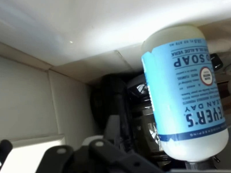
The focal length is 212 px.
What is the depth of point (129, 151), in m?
0.298
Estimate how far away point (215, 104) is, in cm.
19.1
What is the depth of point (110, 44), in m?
0.211
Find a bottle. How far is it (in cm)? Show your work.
Position in the image: (183, 89)
Endpoints: (151, 106), (218, 91)
Span in pixels = sqrt((218 - 151)**2 + (106 - 91)**2) = 69 px
Actual span ~ 6.4 cm
Depth = focal length * actual span / span in pixels = 212 * 6.4 / 69 = 19.7 cm
